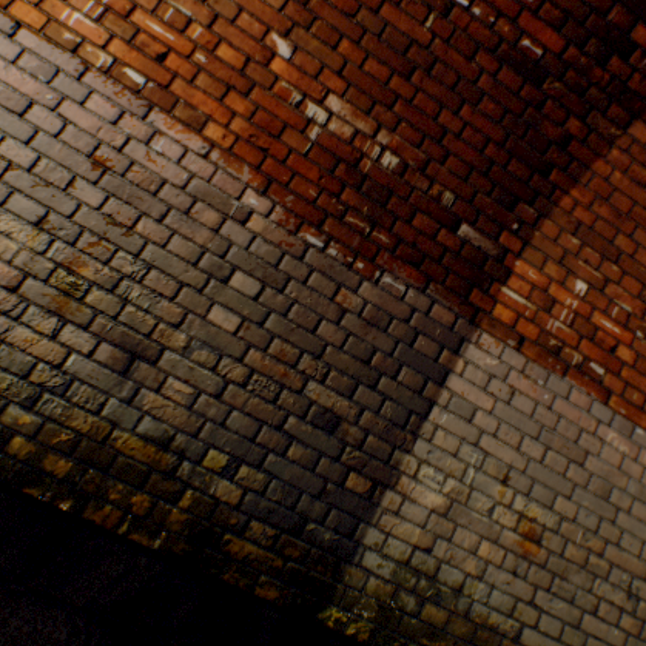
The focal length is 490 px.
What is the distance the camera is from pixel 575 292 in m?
2.66

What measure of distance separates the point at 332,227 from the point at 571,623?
2.39 m

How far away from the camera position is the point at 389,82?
8.07 feet

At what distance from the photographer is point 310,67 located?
2.41 m

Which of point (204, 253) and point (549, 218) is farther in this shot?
point (549, 218)

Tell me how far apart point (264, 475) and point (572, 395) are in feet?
5.56

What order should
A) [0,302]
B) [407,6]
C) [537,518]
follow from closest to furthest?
1. [0,302]
2. [407,6]
3. [537,518]

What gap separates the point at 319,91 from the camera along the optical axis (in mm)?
2424

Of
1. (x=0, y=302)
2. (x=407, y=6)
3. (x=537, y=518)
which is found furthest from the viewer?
(x=537, y=518)

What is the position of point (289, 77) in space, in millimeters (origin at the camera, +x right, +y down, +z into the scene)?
(-163, -1227, 2402)

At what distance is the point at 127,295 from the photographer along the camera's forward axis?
2.26 metres

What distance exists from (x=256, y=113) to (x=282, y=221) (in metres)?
0.55

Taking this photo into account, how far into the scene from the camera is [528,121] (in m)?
2.53

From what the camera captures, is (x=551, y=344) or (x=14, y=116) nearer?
(x=14, y=116)

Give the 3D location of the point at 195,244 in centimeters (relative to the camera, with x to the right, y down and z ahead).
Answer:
(-58, -37, 232)

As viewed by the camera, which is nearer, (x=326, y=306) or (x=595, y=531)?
(x=326, y=306)

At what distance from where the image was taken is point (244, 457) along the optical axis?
2311 millimetres

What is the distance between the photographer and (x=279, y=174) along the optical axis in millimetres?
2399

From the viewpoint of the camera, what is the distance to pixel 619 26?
2.34 metres

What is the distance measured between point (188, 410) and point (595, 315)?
87.4 inches

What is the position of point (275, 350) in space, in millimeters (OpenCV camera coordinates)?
(-212, 122, 2363)

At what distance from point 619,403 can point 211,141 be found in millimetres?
2601

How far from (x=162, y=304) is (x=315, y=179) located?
0.93 m
